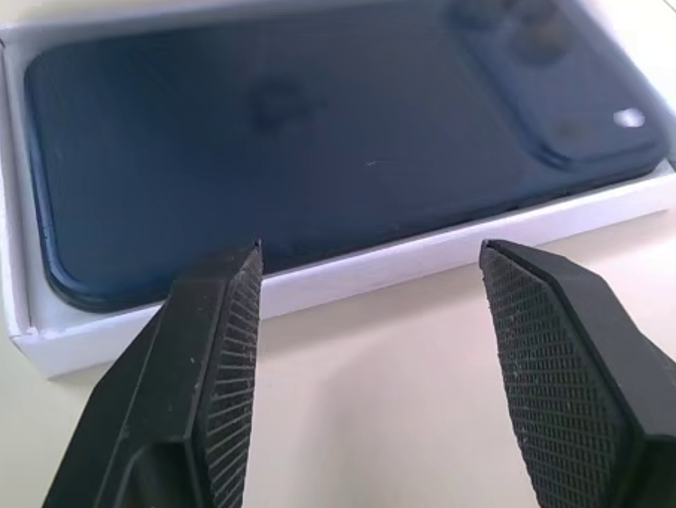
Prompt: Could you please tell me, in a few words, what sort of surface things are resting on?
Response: A plain, pale, smooth surface

Prompt: Can you tell me which is farther away, pixel 562,340 or the shallow white box near 5,213?
Response: the shallow white box near 5,213

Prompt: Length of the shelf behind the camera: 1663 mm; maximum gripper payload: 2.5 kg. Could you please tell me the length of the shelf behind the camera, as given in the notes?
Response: 1663 mm

Prompt: What is the distance between the camera and pixel 556,309, in centimetres?
Response: 7.3 cm

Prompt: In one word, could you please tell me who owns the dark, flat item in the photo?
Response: Unknown

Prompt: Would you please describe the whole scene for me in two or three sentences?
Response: A shallow white box holding a flat, dark blue item with rounded corners sits on a pale surface. The item has a raised area near one corner and a slightly shiny finish. Two black gripper fingers with textured inner faces reach in from the bottom of the view.

